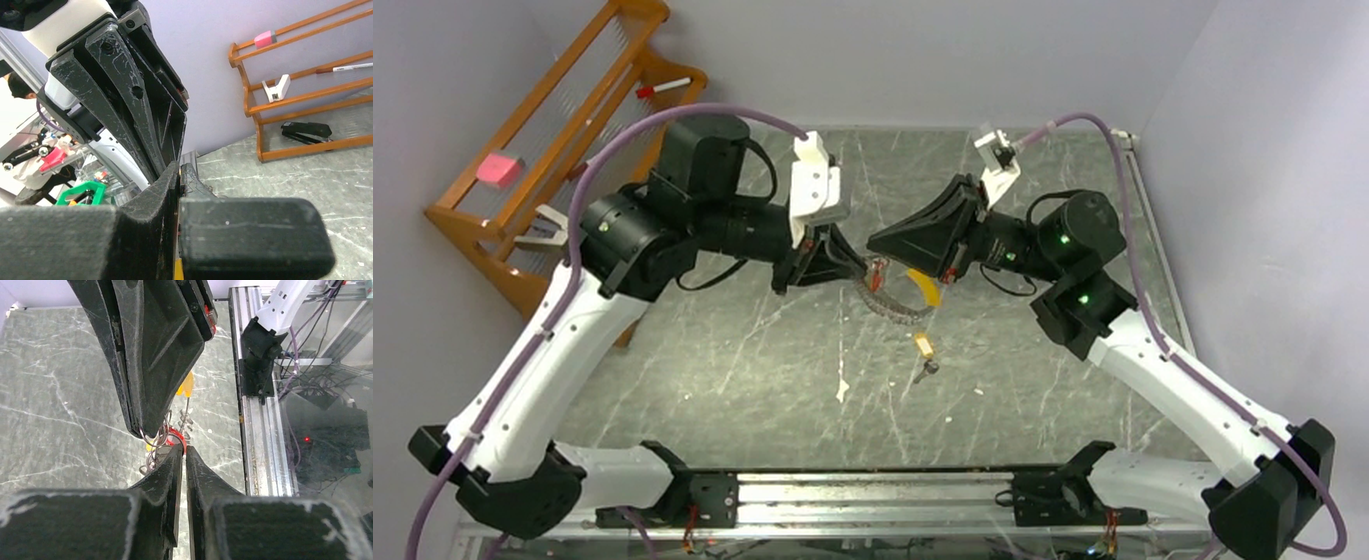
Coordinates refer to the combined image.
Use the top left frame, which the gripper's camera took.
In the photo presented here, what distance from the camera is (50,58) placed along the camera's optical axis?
15.8cm

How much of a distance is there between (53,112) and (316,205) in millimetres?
587

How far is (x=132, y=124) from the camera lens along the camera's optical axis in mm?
171

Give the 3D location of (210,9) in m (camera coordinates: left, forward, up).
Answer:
(-0.053, 0.610, 0.345)

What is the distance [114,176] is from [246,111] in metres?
0.56

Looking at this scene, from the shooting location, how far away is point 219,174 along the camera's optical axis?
719 mm

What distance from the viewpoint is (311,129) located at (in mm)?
614

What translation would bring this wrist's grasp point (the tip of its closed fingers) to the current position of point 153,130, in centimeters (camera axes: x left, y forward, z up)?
(2.4, 1.5, 2.3)

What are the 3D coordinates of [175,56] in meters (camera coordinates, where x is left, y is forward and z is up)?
(0.045, 0.675, 0.242)

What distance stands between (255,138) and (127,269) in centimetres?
76.5

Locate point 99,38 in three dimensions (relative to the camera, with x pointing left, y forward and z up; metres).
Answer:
(0.056, 0.139, 0.061)

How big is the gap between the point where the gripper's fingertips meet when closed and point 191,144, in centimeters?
70.3

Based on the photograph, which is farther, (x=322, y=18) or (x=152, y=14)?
(x=152, y=14)

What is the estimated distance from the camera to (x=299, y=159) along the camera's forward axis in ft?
2.06

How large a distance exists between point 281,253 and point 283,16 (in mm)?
728

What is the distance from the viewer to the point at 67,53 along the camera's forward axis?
150mm

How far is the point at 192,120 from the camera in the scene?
796 millimetres

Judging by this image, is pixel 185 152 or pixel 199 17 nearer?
pixel 199 17

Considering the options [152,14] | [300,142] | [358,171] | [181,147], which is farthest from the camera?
[300,142]

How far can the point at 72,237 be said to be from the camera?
3.1 centimetres

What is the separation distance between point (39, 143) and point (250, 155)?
1.22 m

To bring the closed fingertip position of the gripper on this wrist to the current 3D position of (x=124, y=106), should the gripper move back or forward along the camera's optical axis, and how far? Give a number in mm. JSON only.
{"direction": "forward", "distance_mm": 22}

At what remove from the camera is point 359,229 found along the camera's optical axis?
1.434ft

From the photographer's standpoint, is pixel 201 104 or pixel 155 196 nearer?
pixel 155 196

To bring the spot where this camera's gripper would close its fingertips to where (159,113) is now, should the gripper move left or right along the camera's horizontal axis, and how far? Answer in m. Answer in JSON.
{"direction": "left", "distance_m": 0.023}

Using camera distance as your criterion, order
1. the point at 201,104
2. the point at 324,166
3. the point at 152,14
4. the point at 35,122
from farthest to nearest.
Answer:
the point at 35,122 > the point at 201,104 > the point at 152,14 > the point at 324,166

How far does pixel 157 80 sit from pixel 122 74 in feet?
0.11
